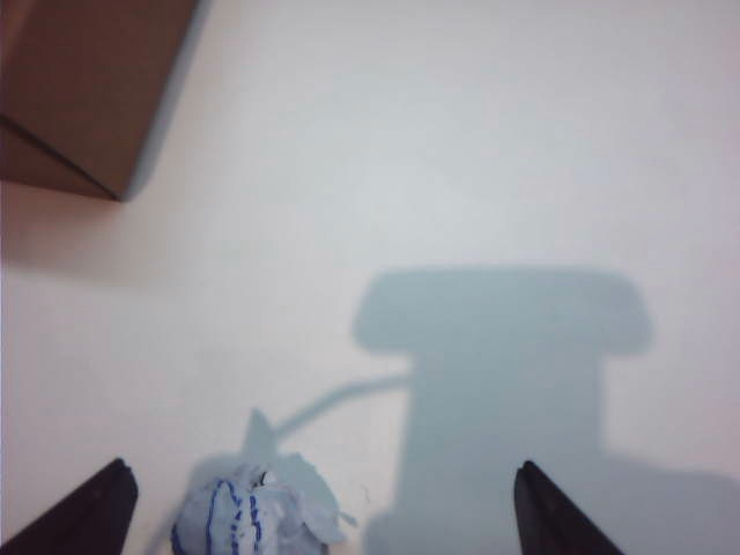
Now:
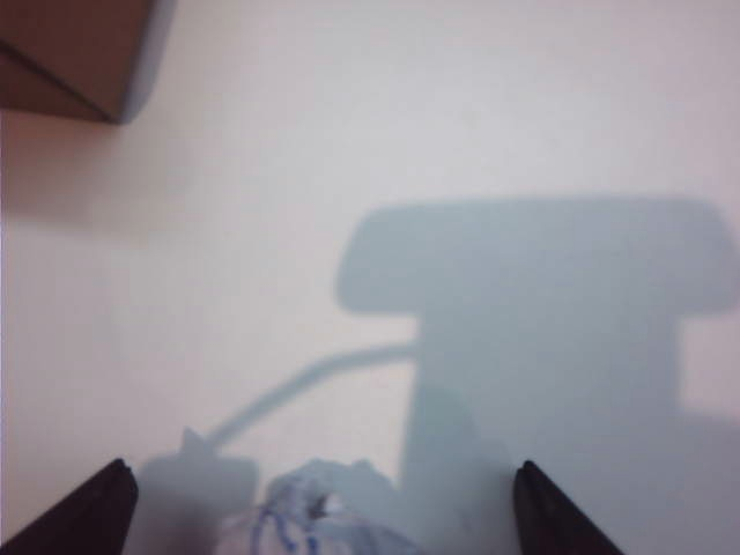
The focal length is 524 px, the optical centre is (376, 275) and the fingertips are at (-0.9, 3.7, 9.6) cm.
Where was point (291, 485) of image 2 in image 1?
[243, 468]
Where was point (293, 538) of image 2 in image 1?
[239, 496]
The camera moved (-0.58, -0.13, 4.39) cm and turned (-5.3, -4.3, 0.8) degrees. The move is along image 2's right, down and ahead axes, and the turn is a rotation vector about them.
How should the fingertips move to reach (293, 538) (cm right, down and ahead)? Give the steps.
In image 1: (239, 496)
Lens distortion: small
Without the rotation = (239, 496) rotated by (5.3, 4.3, -0.8) degrees = (287, 439)
Shift in y = 439 - 538 = -99 px
Pixels from centre = 439 - 275 = 164 px
Depth = (focal length * move down - pixels from centre * move ahead) / shift = (524 * (-0.13) - 164 * 4.39) / (-99) = (-68.12 - 719.96) / (-99) = -788.08 / (-99) = 8.0 cm
Right of the camera = (x - centre x) * depth / focal length = (293 - 376) * 8.0 / 524 = -1.3 cm
Down from the camera = (y - centre y) * depth / focal length = (538 - 275) * 8.0 / 524 = 4.0 cm
From the fingertips = (right, down, depth) - fingertips = (-1.3, 4.0, 8.0) - (-0.9, 3.7, 9.6) = (-0.4, 0.3, -1.6) cm
Between the fingers? yes
